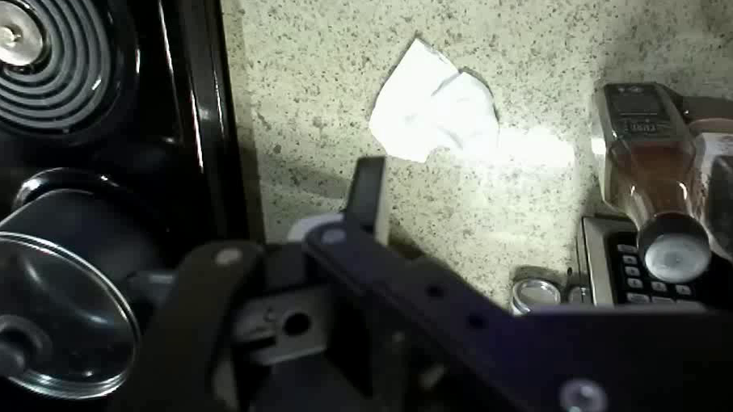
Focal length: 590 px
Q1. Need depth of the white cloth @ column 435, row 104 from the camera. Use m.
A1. 0.560 meters

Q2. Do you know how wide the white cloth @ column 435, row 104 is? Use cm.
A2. 12.3 centimeters

